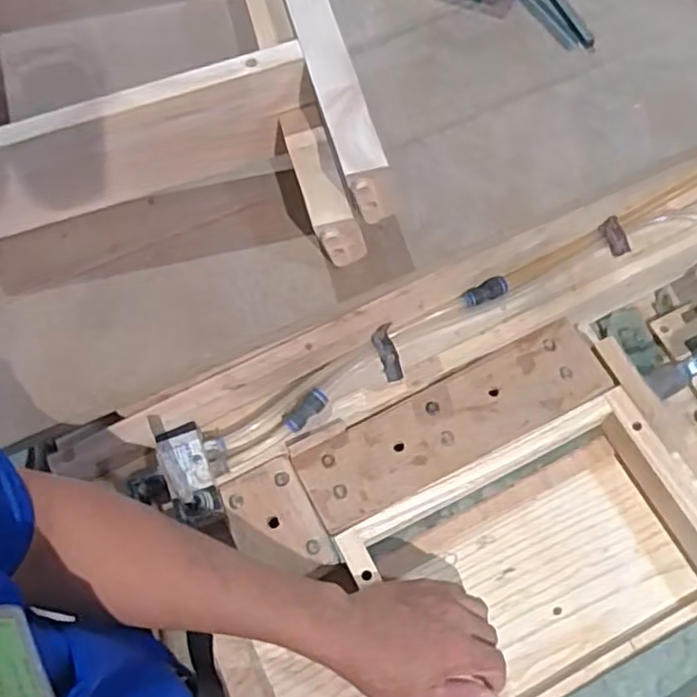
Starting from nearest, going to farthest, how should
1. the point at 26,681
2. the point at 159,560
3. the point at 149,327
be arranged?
the point at 26,681, the point at 159,560, the point at 149,327

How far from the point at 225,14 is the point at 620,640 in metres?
0.680

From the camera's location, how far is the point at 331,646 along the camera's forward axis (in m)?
0.473

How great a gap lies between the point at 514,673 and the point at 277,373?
326mm

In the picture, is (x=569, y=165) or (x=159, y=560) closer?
(x=159, y=560)

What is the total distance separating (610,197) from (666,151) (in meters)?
0.057

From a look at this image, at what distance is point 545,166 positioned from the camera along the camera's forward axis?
60.8 cm

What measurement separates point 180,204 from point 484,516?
1.246ft

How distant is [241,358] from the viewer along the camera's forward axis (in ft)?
1.824

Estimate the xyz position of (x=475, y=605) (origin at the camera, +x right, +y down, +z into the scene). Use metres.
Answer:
(0.105, 0.211, 0.542)

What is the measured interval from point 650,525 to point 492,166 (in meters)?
0.352

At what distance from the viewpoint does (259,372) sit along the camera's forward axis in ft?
1.875

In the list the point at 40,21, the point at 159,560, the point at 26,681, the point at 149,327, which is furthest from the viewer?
the point at 40,21

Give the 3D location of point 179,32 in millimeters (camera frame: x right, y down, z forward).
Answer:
(-158, -294, 693)

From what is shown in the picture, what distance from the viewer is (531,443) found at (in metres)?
0.598

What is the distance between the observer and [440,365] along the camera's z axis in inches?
24.10

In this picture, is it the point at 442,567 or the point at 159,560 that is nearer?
the point at 159,560

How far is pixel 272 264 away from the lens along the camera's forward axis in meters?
0.576

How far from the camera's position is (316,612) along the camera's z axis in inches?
18.53

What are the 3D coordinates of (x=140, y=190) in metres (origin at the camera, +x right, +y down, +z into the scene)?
(-0.165, -0.122, 0.576)

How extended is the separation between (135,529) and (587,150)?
0.480 m

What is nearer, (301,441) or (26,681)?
(26,681)

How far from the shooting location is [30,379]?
0.541m
